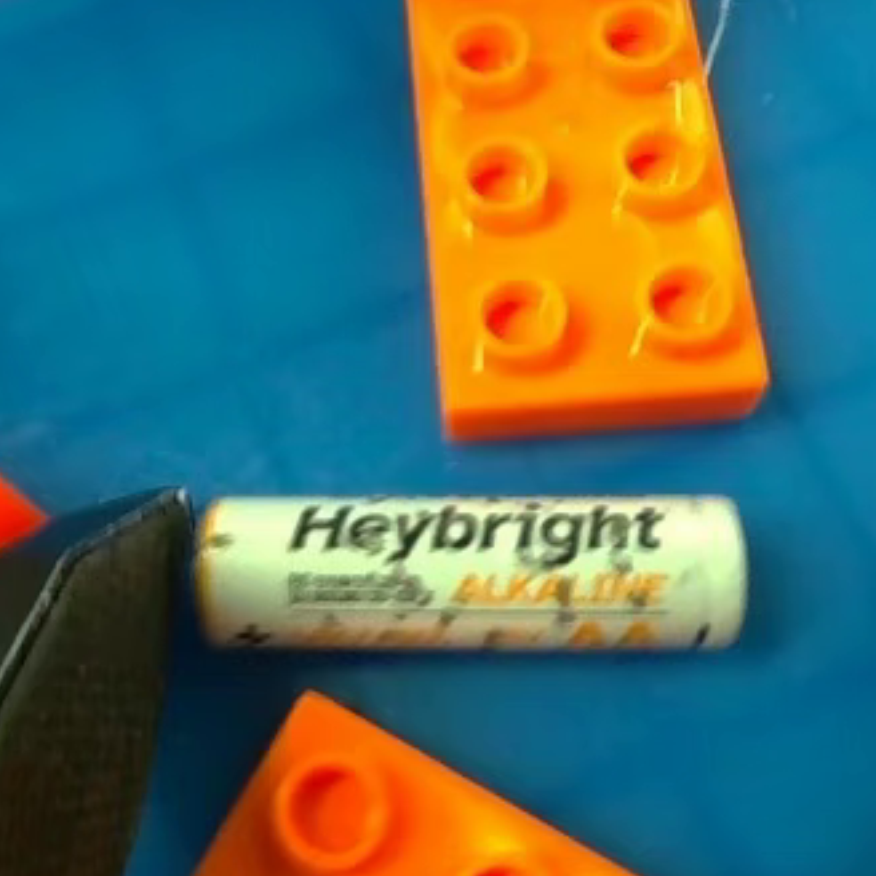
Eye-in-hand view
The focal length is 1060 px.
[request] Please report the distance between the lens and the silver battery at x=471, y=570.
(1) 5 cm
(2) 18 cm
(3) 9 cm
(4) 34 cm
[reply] (3) 9 cm
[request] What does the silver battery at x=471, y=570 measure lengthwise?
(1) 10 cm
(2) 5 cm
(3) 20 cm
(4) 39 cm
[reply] (2) 5 cm
